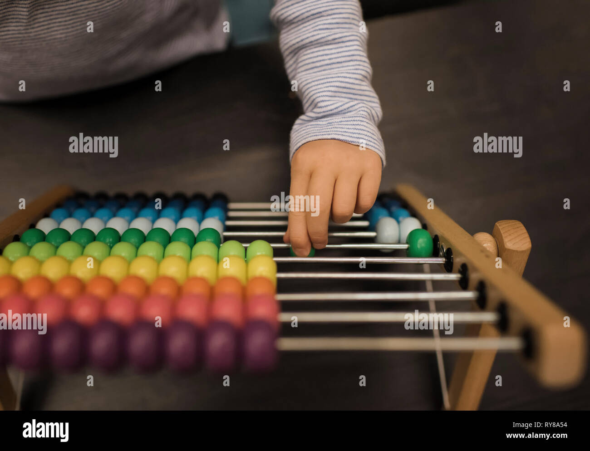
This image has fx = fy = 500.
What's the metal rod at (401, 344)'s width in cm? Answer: 0.3
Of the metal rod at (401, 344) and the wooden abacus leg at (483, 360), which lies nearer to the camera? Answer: metal rod
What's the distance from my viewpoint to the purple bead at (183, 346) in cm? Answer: 16.4
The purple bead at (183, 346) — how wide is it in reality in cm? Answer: 1.2
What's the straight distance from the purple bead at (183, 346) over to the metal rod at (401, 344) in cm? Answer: 7.2
